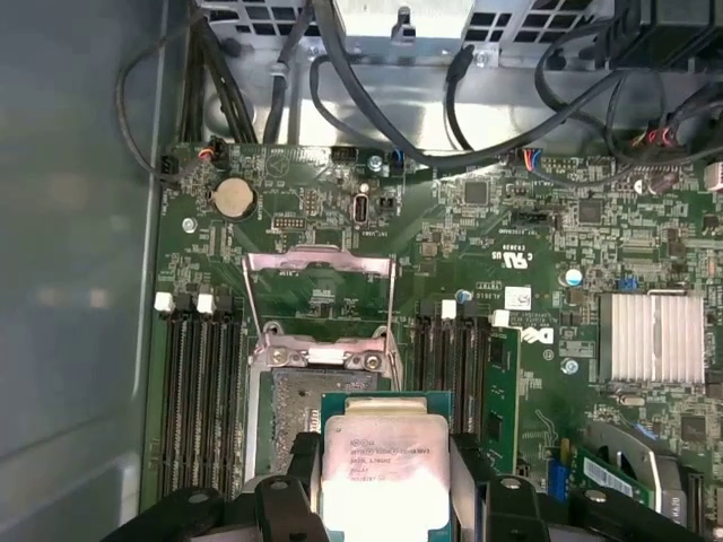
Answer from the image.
Guess how far the point at <51, 427> is from the lens.
approx. 6.4 inches

What distance is the point at <150, 75> from the camera at?
approx. 8.7 inches

camera distance: the point at <137, 202> less than the point at <461, 478>? Write 1 for yes and 0 for no.
0

What's the length of the vector from the point at <319, 477> to the point at <150, 75>?
approx. 8.0 inches

